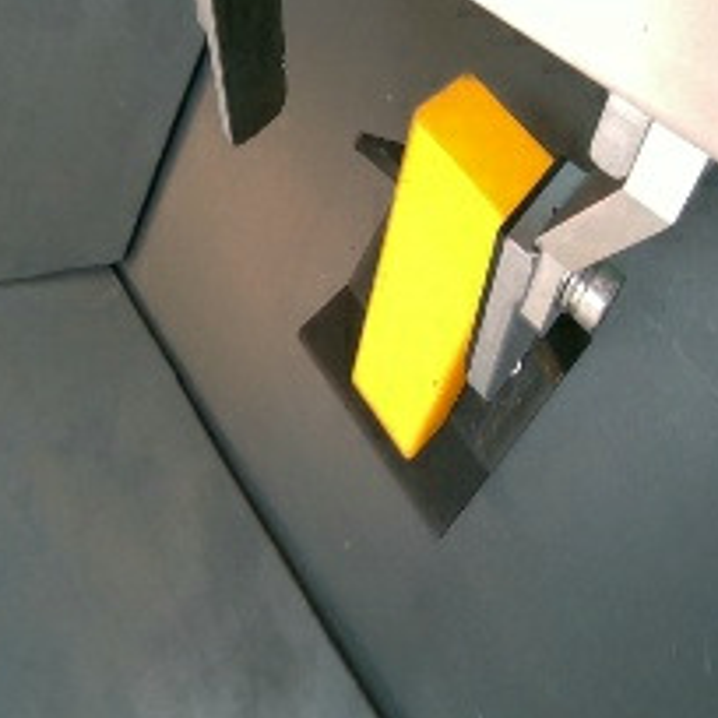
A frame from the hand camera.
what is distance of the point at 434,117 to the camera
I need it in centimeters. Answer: Approximately 18.8 centimeters
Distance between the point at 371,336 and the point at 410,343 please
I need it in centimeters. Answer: Approximately 3.2 centimeters
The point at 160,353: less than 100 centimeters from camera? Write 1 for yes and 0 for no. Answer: 1
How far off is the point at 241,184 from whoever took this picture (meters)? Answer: Approximately 0.383 meters
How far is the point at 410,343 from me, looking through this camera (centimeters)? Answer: Approximately 25.3 centimeters
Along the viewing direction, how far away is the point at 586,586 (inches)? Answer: Approximately 11.8 inches
